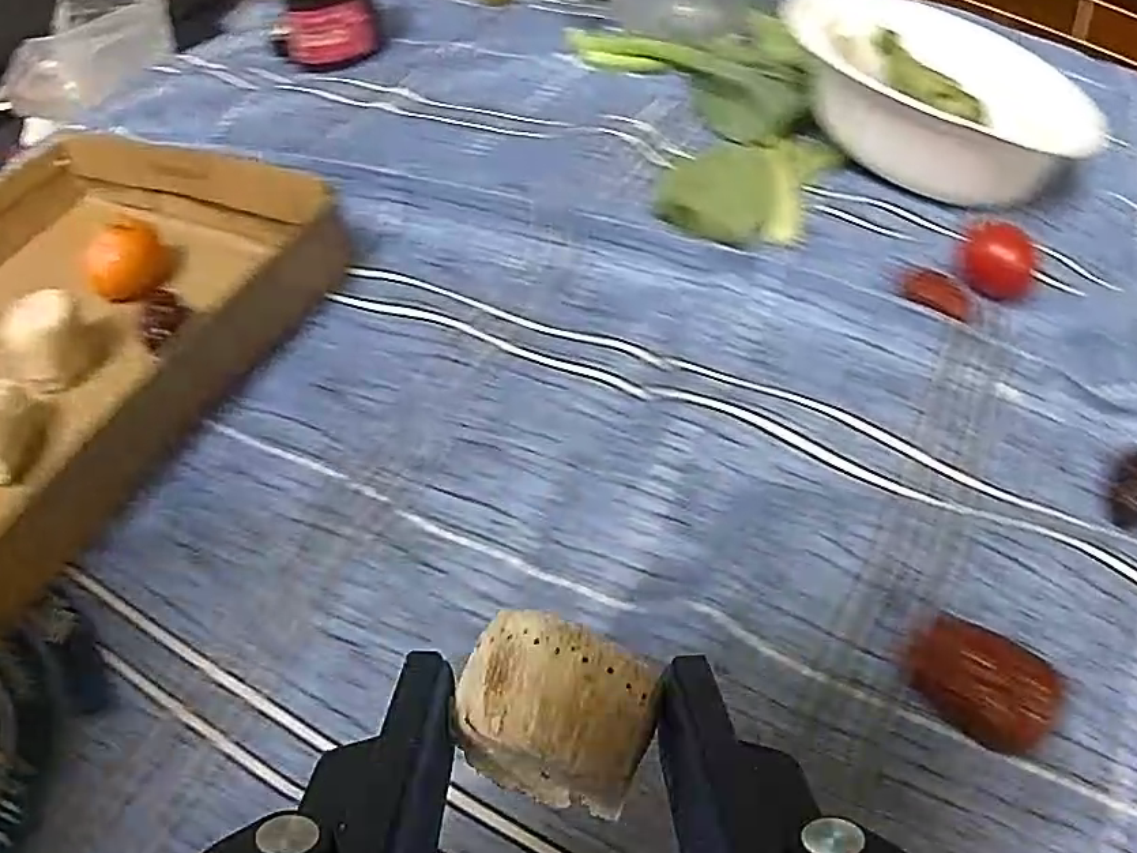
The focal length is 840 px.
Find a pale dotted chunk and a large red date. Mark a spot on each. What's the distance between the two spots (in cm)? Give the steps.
Pale dotted chunk: pixel (554, 710), depth ≈ 10.4 cm
Large red date: pixel (982, 683), depth ≈ 17.2 cm
Offset across the image ≈ 10.3 cm
Depth offset = 17.2 - 10.4 = 6.8 cm
Total distance = √(offset across the image² + depth offset²) = √(10.3² + 6.8²) = 12.3 cm
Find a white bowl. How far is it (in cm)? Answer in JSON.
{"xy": [968, 160], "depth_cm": 29.1}
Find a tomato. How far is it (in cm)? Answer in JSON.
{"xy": [996, 255], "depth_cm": 27.2}
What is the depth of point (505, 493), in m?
0.239
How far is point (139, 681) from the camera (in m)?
0.206
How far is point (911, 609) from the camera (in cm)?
20.7
